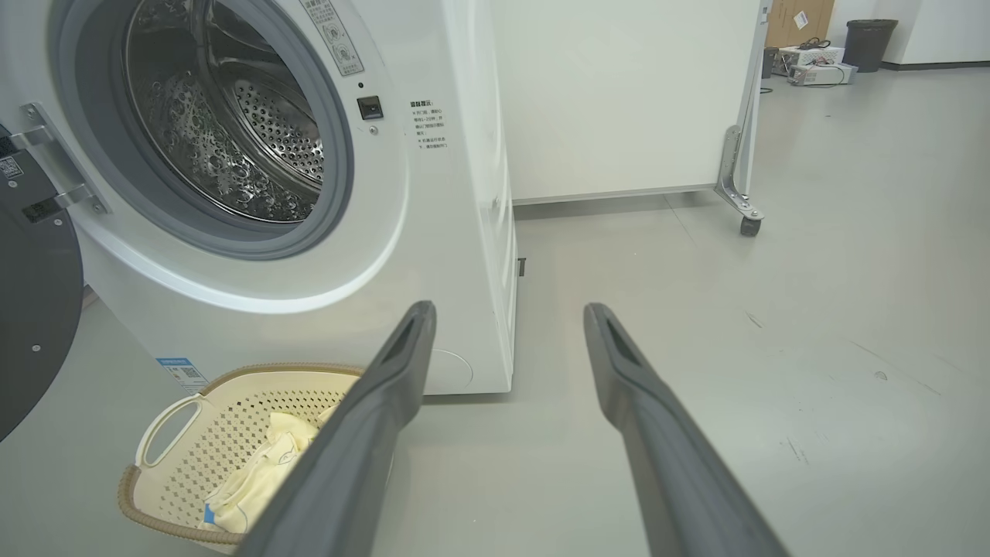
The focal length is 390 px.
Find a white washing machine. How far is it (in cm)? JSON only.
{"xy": [266, 148], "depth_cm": 66.1}
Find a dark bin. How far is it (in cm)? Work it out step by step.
Location: (868, 39)
Opposite edges: (845, 42), (886, 47)
Apparent size = √((886 − 845)² + (47 − 42)²) = 41 px
True size ≈ 23.9 cm
Depth = focal length × true size ÷ apparent size = 390 × 23.9 ÷ 41 = 227.3 cm
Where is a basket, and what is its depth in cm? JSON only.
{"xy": [166, 486], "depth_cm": 43.9}
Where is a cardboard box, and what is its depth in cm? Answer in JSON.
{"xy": [789, 33], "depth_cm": 218.3}
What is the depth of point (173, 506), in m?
0.436
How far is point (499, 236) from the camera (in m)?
0.550
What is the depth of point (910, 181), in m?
1.030
